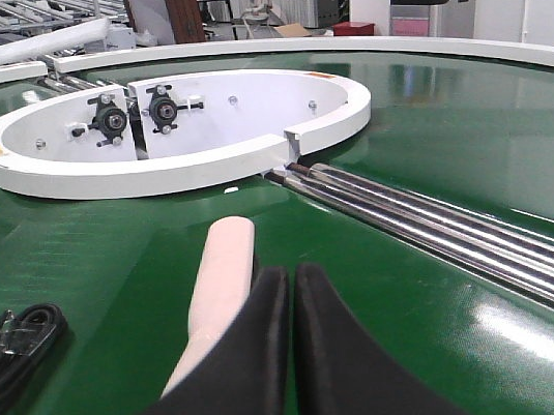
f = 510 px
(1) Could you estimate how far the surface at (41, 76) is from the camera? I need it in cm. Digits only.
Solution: 143.0
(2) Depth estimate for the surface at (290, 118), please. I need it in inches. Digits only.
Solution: 42.6
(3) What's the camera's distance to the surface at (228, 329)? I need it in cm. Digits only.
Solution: 8.9
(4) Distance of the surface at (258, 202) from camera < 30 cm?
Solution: No.
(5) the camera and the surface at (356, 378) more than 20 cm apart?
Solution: No.
